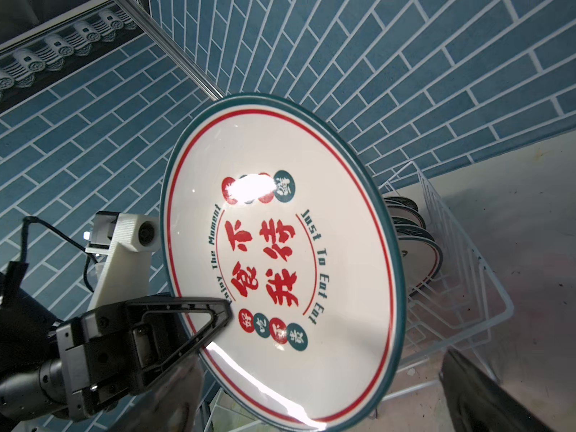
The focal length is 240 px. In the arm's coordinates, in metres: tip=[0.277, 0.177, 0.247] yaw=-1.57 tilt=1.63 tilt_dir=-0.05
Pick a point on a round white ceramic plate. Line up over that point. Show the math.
Round white ceramic plate: pixel (264, 245)
Spot straight below the gripper: below the picture
Offset right in the picture ~ -0.019 m
Offset up in the picture ~ 0.079 m
Picture right, in the arm's axes = (cos(yaw), sin(yaw)) = (cos(-1.57), sin(-1.57)) = (0.001, -1.000)
Picture up, in the arm's axes = (-sin(yaw), cos(yaw)) = (1.000, 0.001)
Move = offset right * picture right + offset up * picture up = -0.019 * (0.001, -1.000) + 0.079 * (1.000, 0.001) = (0.079, 0.019) m
Goal = tip + move = (0.277, 0.177) + (0.079, 0.019) = (0.356, 0.196) m
Length of the move = sqrt(0.079**2 + 0.019**2) = 0.081 m
Lined up before the move (within 0.02 m)? 0.081 >= 0.02, so no
